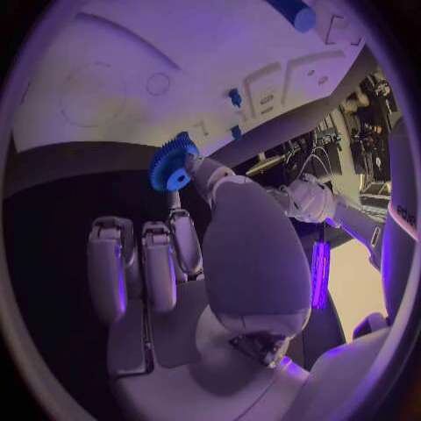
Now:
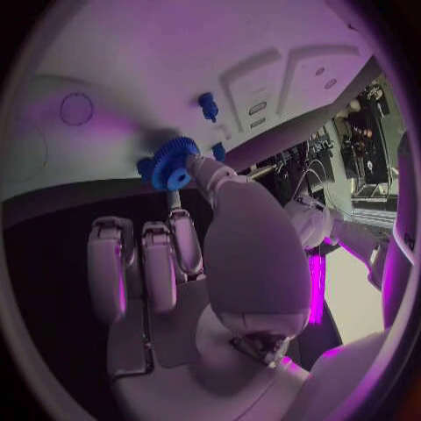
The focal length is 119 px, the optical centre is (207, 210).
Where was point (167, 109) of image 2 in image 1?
[209, 96]
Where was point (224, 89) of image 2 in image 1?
[245, 86]
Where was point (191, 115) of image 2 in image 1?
[222, 103]
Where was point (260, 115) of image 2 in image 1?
[268, 104]
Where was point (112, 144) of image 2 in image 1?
[168, 115]
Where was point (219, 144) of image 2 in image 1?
[237, 127]
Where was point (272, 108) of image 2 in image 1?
[278, 99]
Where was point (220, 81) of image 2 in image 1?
[243, 81]
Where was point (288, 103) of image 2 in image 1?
[290, 96]
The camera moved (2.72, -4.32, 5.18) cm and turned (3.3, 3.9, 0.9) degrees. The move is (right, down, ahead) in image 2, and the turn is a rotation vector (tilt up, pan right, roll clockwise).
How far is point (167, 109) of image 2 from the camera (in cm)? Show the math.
Match in image 1: (209, 96)
Lens distortion: too large to triangulate
Depth ≈ 8.7 cm
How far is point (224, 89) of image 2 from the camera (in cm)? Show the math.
Match in image 1: (245, 86)
Lens distortion: too large to triangulate
Depth ≈ 8.7 cm
